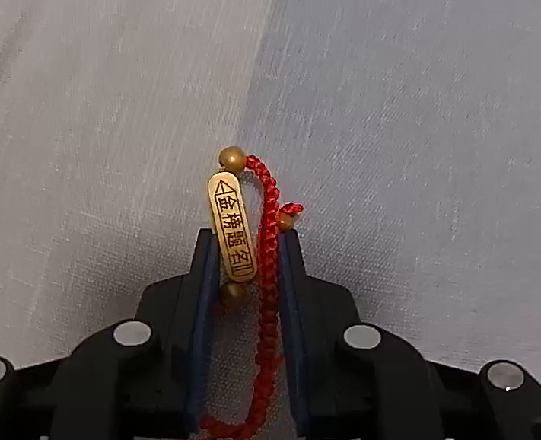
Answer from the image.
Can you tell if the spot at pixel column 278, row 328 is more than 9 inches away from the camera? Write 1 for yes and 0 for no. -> 0
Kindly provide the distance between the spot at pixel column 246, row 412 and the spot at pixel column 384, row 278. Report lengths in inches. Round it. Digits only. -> 2
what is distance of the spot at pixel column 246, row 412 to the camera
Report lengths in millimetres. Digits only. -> 128
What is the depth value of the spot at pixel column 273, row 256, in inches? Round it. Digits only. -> 5
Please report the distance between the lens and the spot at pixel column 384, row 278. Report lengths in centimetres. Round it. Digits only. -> 14
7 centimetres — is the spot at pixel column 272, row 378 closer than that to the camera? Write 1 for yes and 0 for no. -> 0
